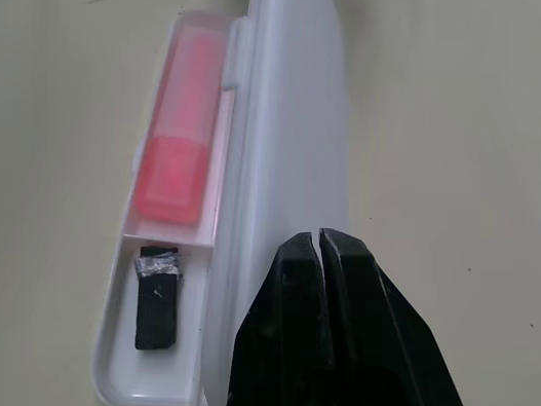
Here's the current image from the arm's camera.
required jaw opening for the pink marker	2.7 centimeters
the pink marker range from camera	17.2 centimeters
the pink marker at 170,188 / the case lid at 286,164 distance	7.5 centimeters
